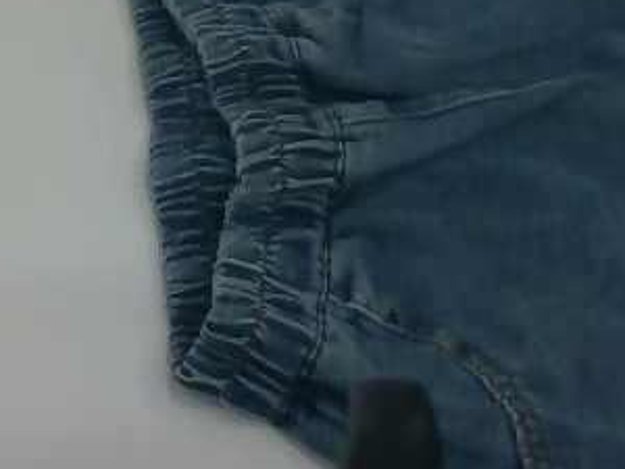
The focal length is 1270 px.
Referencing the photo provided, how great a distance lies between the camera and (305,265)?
480mm

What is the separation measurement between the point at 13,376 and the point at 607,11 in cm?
29.8

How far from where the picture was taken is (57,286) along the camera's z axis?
512mm

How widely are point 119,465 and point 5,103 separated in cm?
17.7

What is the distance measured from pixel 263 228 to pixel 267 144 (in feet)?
0.132

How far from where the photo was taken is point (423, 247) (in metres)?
0.495

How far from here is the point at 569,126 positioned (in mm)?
539

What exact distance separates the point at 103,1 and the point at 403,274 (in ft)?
0.706

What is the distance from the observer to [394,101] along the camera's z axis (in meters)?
0.538

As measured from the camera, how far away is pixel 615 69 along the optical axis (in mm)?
552

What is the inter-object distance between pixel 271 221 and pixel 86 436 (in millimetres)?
106

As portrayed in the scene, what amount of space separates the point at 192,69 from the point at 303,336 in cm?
13.9

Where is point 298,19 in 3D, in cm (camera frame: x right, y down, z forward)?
(-0.6, -9.4, 55.1)

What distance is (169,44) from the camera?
548mm

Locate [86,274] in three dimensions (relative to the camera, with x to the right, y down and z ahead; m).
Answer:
(-0.092, 0.016, 0.518)

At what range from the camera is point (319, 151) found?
0.510m

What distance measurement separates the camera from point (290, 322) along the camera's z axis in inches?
18.41

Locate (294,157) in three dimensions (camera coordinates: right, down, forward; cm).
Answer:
(-0.7, -3.1, 50.6)
